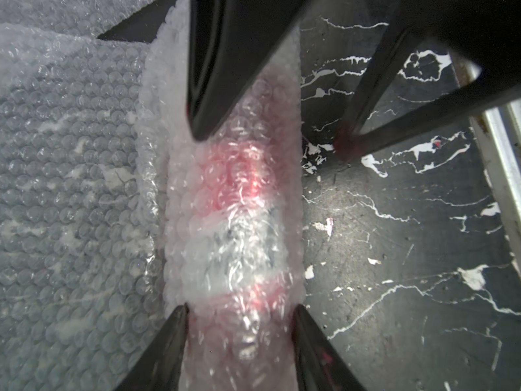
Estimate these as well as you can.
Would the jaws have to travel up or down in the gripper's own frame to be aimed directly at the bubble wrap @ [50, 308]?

down

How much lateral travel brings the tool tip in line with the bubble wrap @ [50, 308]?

0.121 meters to the left

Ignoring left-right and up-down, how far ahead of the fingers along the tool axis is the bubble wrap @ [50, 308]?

0.031 meters

